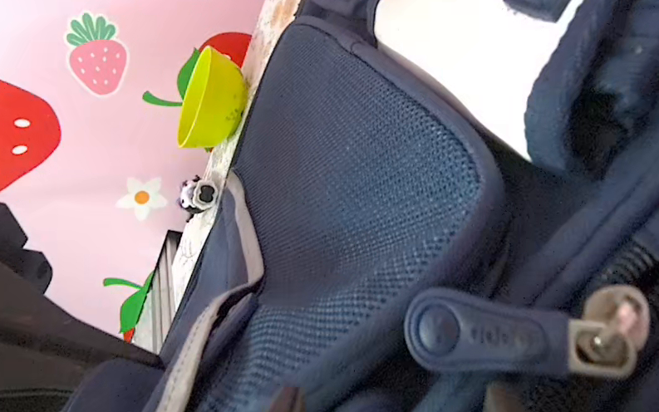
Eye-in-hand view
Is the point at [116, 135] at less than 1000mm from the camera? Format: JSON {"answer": true}
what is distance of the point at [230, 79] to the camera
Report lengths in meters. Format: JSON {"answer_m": 0.625}
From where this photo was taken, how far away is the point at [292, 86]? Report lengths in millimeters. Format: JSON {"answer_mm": 274}
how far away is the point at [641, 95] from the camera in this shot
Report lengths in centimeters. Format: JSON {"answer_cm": 9.5}
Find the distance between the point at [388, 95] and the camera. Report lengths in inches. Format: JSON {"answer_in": 7.0}
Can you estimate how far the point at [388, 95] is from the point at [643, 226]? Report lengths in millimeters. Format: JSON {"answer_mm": 99}
